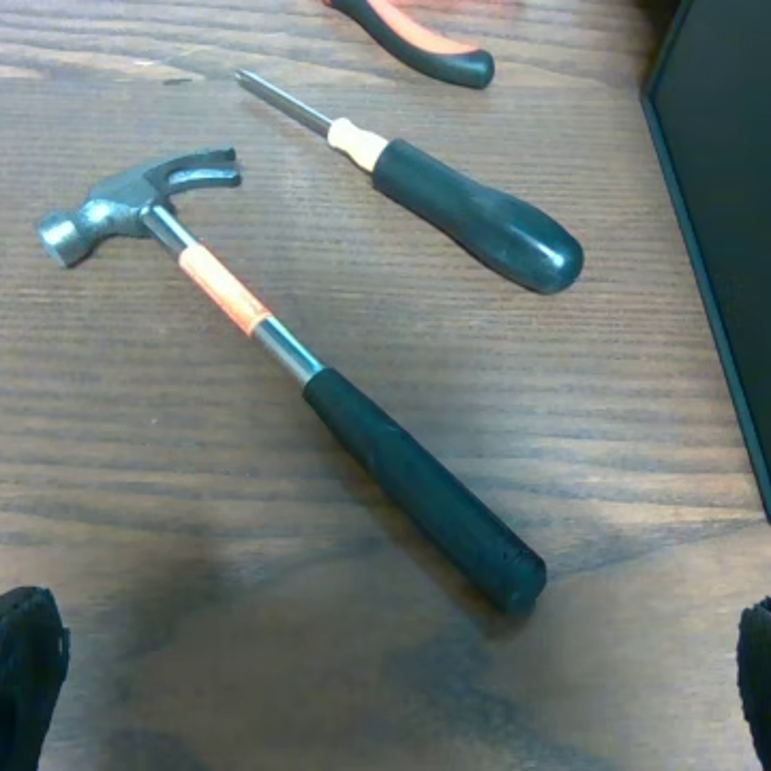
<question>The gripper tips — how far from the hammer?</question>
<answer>My estimate: 17.4 centimetres.</answer>
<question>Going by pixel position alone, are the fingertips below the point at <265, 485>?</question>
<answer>Yes.</answer>
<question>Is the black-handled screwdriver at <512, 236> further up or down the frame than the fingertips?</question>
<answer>The black-handled screwdriver at <512, 236> is further up in the frame.</answer>
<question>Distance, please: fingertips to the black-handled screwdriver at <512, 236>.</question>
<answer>15.0 centimetres in a straight line.</answer>
